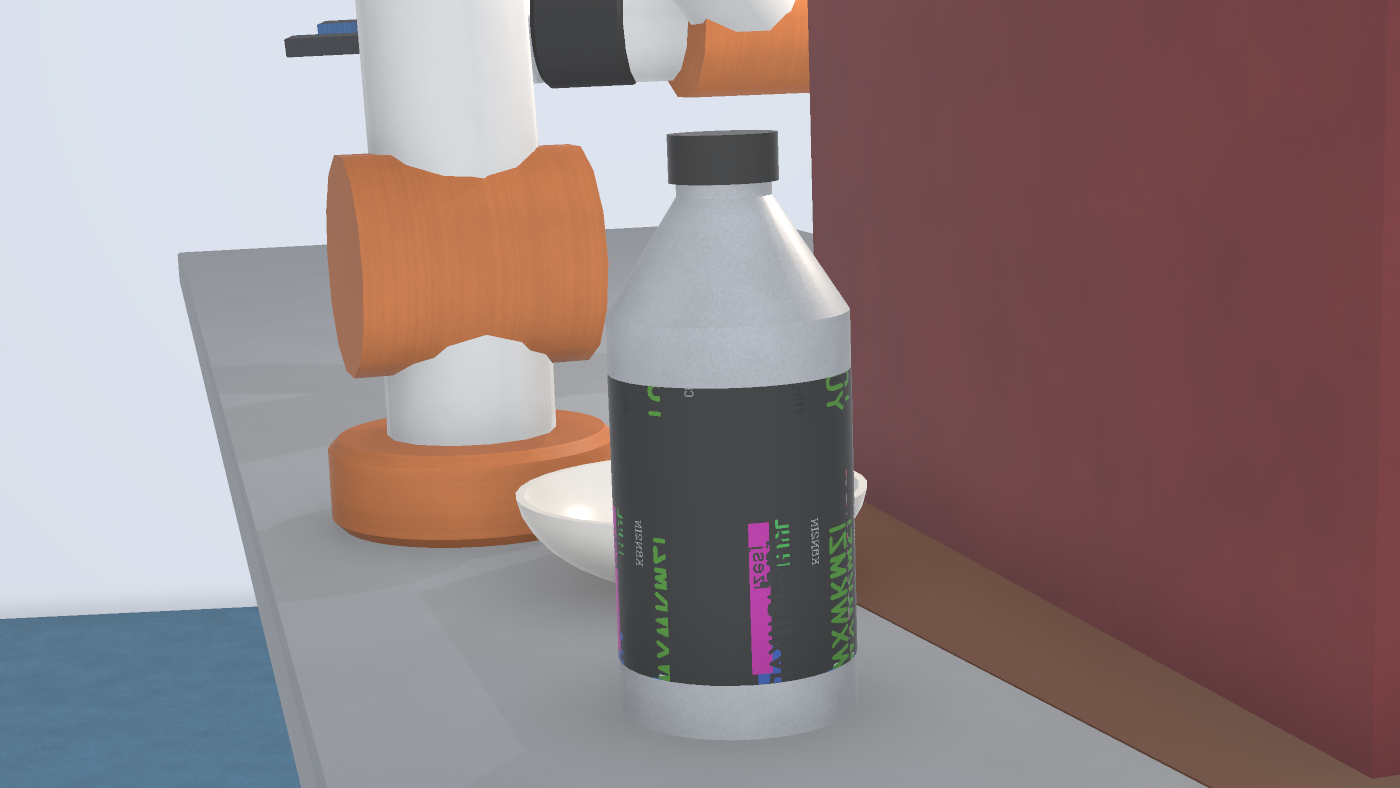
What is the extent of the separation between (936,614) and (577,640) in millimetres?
115

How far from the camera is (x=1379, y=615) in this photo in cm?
51.2

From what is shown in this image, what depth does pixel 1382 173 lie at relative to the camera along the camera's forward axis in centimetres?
49.5

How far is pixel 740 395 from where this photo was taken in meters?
0.55

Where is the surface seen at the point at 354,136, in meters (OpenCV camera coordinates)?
(-0.599, -0.446, 3.680)

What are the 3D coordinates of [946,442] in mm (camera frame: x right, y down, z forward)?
(88, 17, 760)

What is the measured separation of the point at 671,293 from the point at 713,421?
35mm

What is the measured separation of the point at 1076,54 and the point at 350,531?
338 millimetres

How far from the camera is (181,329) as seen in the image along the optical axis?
146.19 inches

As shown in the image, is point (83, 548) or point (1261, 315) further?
point (83, 548)

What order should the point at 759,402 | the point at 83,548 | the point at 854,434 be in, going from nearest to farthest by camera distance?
the point at 759,402 → the point at 854,434 → the point at 83,548

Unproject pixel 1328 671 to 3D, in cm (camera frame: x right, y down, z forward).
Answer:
(15.8, 7.0, 53.3)

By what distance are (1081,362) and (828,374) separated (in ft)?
0.41

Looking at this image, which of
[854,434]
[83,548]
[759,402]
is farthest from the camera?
[83,548]

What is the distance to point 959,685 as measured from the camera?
0.60 metres

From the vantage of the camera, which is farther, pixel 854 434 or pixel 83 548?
pixel 83 548

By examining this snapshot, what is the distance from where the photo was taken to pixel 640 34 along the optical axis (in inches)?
44.27

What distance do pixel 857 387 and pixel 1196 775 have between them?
1.112 ft

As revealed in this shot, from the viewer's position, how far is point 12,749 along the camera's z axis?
3.05 meters

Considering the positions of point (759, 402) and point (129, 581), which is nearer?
point (759, 402)

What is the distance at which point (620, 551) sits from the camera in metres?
0.58

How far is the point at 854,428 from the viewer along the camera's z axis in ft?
2.79

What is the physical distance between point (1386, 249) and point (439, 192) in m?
0.39
